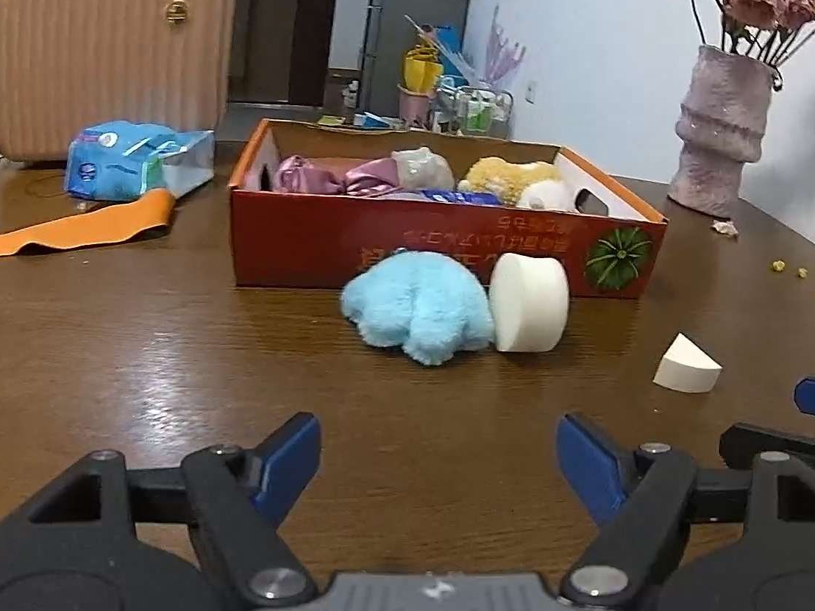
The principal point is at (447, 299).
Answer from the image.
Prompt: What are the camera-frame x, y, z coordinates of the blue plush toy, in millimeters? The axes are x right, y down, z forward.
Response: (-14, 13, 325)

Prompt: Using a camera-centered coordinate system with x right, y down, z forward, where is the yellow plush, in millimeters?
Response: (64, -113, 542)

